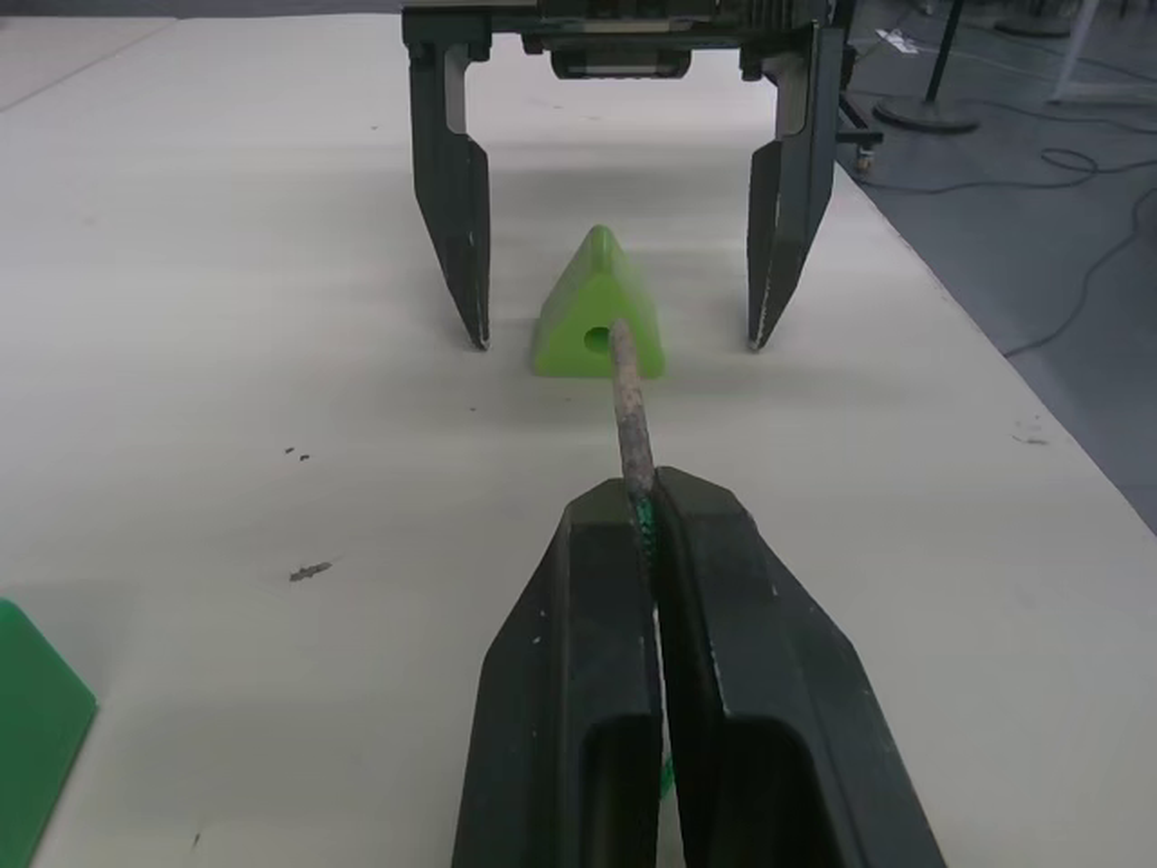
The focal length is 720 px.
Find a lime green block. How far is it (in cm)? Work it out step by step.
Pixel: (597, 293)
Edges: (598, 226), (598, 377)
Size in pixels = 377 - 226 = 151 px
True size ≈ 3.8 cm
Depth = focal length * true size / size in pixels = 720 * 3.8 / 151 = 18.1 cm
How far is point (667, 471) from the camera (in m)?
0.092
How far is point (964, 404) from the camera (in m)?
0.171
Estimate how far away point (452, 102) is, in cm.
17.0
